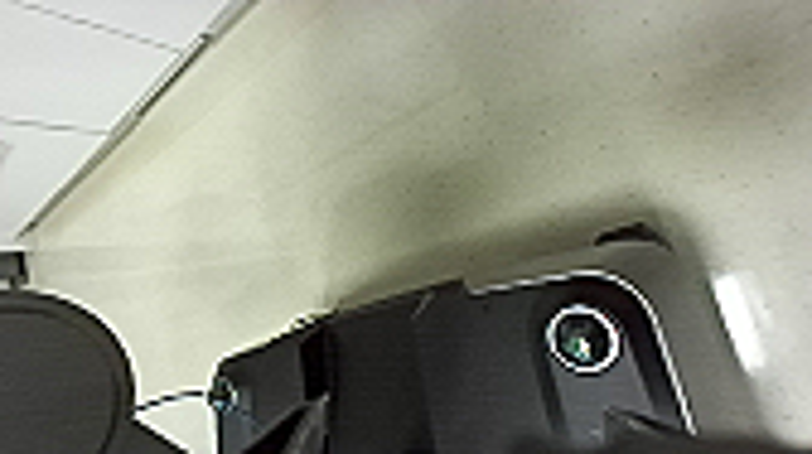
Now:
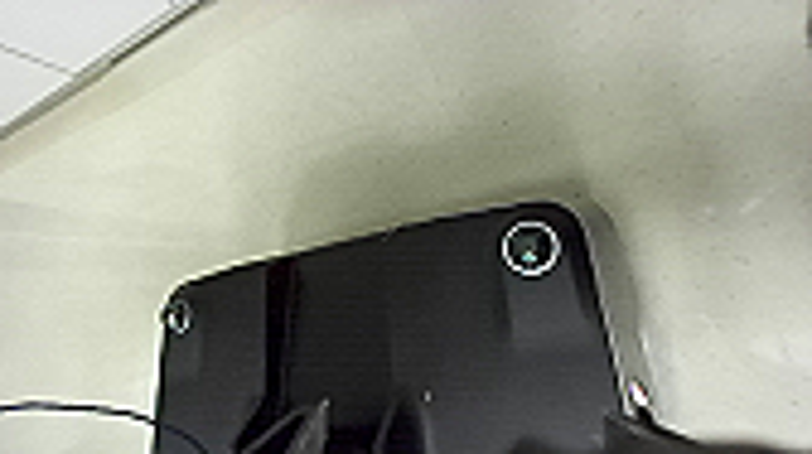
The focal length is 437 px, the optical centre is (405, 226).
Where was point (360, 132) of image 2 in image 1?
[383, 160]
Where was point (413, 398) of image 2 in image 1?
out of view
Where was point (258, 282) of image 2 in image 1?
[292, 355]
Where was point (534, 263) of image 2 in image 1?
[588, 359]
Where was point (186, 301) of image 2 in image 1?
[228, 380]
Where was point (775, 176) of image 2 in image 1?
out of view
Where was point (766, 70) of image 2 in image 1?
out of view
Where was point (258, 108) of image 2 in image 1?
[279, 144]
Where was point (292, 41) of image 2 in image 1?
[301, 67]
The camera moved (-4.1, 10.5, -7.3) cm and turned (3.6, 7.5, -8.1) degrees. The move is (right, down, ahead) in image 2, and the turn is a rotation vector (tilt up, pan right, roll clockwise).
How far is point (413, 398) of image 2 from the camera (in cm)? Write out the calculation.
Same point in image 1: out of view, so can't triangulate
Estimated depth ≈ 45.5 cm
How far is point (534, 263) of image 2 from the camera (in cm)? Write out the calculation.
Same point in image 1: (588, 359)
Lens distortion: small
Corrected for the turn = (588, 359) rotated by (-3.6, -7.5, 8.1) degrees = (506, 403)
Shift in y = 403 − 263 = 140 px
Pixels from centre = 403 − 226 = 177 px
Depth = (focal length × move down − pixels from centre × move ahead) ÷ shift = (437 × 10.5 − 177 × (-7.3)) ÷ 140 = (4588.5 − (-1292.1)) ÷ 140 = 5880.6 ÷ 140 = 42.0 cm
